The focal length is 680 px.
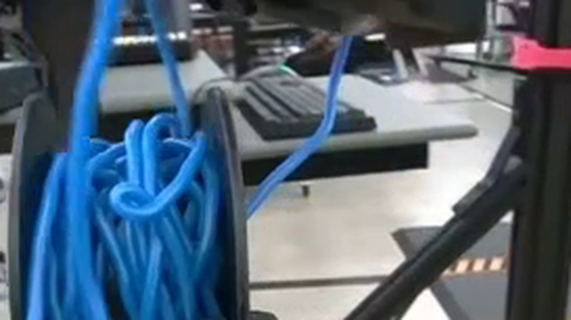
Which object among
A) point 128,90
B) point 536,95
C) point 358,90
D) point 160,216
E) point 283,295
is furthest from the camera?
point 283,295

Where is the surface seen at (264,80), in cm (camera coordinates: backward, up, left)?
(-130.7, 14.7, 4.4)

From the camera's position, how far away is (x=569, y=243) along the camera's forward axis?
1.757 ft

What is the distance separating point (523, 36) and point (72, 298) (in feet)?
1.513

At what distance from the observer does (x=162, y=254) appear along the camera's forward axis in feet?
0.353

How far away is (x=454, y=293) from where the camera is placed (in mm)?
2508

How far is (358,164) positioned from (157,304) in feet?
2.858

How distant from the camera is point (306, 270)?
2741 millimetres

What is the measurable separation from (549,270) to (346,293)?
2060 millimetres

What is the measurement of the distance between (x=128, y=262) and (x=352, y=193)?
3560mm

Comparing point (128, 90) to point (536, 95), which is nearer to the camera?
point (536, 95)

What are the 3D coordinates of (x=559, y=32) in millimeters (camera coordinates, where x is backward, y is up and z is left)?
(-500, 84, -181)

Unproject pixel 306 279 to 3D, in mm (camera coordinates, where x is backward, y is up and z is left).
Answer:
(-2660, -467, -75)

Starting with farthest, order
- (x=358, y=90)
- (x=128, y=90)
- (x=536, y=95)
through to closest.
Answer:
(x=358, y=90) > (x=128, y=90) > (x=536, y=95)

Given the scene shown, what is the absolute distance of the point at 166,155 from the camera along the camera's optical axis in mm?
119

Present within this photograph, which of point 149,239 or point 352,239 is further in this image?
point 352,239

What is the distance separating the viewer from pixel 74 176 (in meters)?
0.113

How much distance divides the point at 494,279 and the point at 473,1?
2.647 m

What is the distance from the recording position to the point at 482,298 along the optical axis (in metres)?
2.465

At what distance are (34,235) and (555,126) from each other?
0.464 metres

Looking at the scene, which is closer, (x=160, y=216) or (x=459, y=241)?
(x=160, y=216)

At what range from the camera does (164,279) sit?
108mm

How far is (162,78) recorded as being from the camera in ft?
3.594
